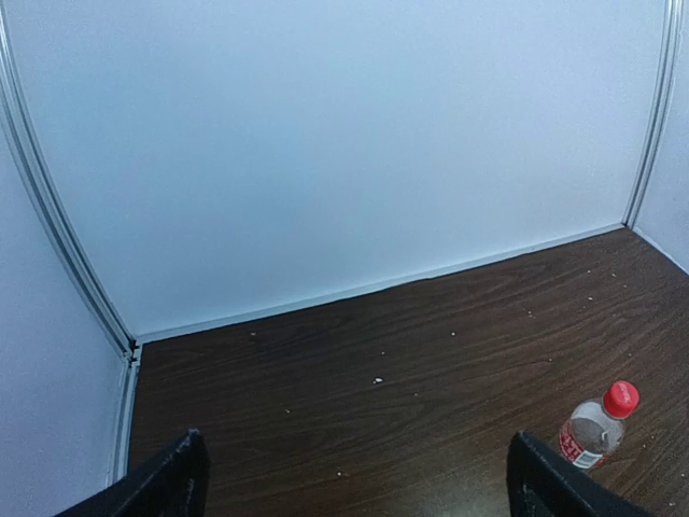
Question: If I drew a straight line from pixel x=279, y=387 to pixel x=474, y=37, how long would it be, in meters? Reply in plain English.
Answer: Straight line: 0.577 m.

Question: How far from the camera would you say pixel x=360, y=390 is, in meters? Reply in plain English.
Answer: Roughly 0.460 m from the viewpoint.

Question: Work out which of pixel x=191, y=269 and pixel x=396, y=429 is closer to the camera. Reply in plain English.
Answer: It looks like pixel x=396, y=429 is nearer.

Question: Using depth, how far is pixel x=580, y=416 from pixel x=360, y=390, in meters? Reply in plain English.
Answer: Around 0.276 m.

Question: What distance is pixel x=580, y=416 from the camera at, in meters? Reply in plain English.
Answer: Estimated at 0.282 m.

